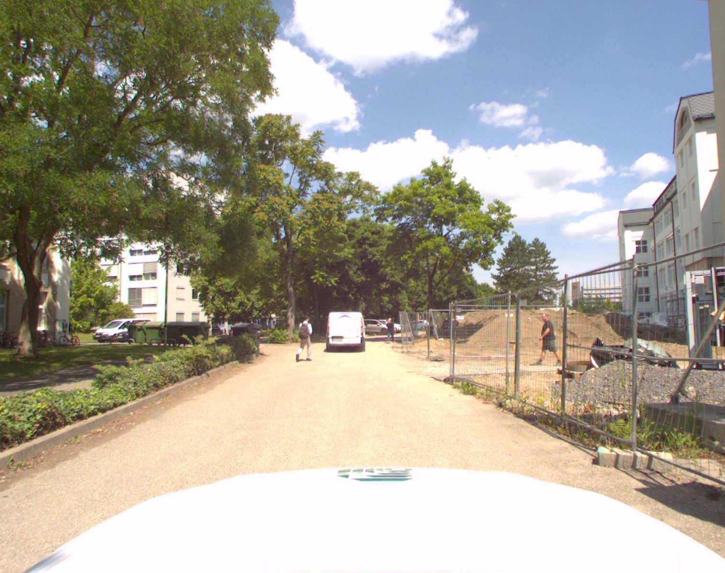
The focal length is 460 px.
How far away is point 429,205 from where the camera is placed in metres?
28.3

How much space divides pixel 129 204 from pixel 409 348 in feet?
58.6

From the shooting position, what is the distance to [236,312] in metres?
42.7

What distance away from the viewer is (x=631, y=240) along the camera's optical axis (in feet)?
255

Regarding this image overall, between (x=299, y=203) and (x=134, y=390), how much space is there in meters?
21.2

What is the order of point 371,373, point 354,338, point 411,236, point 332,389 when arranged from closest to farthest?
point 332,389
point 371,373
point 354,338
point 411,236

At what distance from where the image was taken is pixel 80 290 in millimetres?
42627

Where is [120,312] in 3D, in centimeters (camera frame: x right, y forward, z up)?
(-2697, 5184, -281)

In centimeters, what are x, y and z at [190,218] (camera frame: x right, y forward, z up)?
(-423, 1149, 164)

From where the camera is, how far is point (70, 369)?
42.8 feet

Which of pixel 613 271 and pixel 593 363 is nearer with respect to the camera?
pixel 613 271

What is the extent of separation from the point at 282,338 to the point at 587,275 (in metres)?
24.4

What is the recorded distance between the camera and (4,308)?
85.8 ft

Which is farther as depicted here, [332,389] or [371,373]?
[371,373]

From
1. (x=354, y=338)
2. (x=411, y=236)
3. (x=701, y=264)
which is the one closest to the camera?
(x=701, y=264)

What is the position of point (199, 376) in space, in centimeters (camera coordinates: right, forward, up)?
(-397, 1127, -216)

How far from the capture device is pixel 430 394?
31.2 ft

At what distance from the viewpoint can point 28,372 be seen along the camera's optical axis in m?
12.0

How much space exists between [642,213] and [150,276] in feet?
252

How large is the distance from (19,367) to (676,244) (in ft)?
242

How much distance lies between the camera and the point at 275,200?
25889 millimetres

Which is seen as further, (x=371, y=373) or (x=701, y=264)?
(x=371, y=373)

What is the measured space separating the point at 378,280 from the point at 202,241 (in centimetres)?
3126
